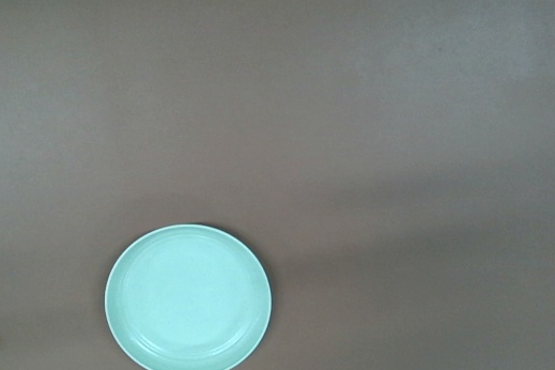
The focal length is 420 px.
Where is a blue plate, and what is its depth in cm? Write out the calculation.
Pixel: (188, 293)
Opposite edges: (105, 302), (271, 302)
Apparent size = 271 - 105 = 166 px
Physical size ≈ 19.8 cm
Depth = focal length · physical size / apparent size = 420 · 19.8 / 166 = 50.1 cm
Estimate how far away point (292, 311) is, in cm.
52.2
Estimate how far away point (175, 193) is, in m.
0.487
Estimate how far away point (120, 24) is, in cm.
44.4
